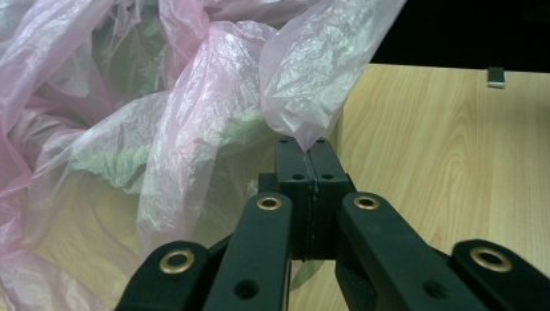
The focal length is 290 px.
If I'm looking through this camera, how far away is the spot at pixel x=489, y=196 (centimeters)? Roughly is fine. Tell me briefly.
Approximately 29 centimetres.
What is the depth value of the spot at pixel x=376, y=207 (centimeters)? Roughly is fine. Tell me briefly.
It's 7 centimetres away.
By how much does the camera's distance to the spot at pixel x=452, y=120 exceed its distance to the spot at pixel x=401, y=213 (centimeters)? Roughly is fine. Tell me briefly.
Around 9 centimetres deeper.
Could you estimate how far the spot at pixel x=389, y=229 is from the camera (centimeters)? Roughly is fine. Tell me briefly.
Depth: 7 centimetres.
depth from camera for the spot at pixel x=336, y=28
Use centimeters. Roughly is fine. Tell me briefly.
Roughly 13 centimetres from the viewpoint.
